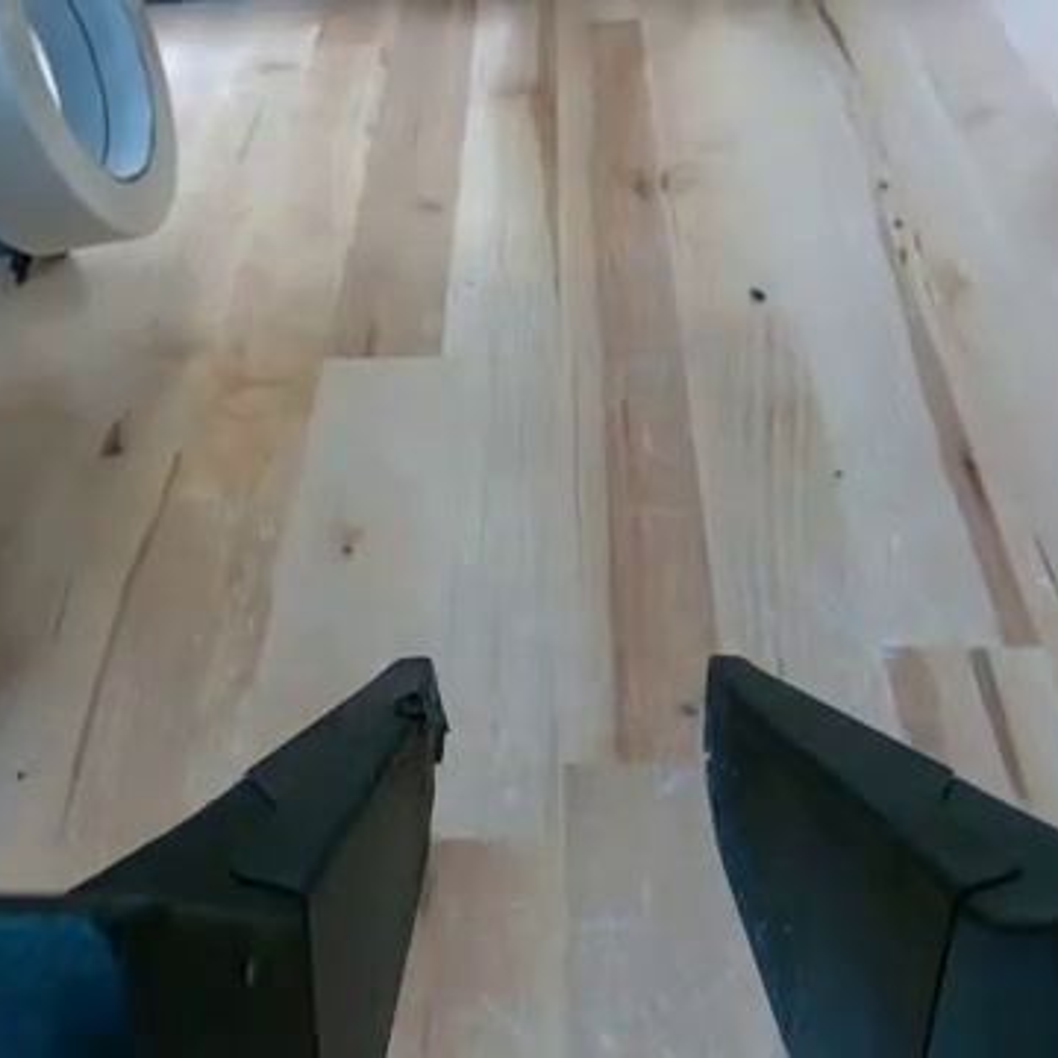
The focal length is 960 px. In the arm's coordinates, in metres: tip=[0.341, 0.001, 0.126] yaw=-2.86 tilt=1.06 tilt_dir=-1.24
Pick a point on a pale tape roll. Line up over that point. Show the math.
Pale tape roll: at (54, 171)
Going straight down, the gripper lands at: (601, 1015)
Gap right in the picture ≈ -0.149 m
Gap up in the picture ≈ 0.216 m
Picture right, in the arm's axes = (cos(yaw), sin(yaw)) = (cos(-2.86), sin(-2.86)) = (-0.961, -0.278)
Picture up, in the arm's axes = (-sin(yaw), cos(yaw)) = (0.278, -0.961)
Move = gap right * picture right + gap up * picture up = -0.149 * (-0.961, -0.278) + 0.216 * (0.278, -0.961) = (0.203, -0.166) m
Goal = tip + move = (0.341, 0.001) + (0.203, -0.166) = (0.544, -0.165) m
Distance to move = sqrt(0.203^2 + (-0.166)^2) = 0.262 m
Lined up before moving (within 0.02 m)? 0.262 >= 0.02, so no
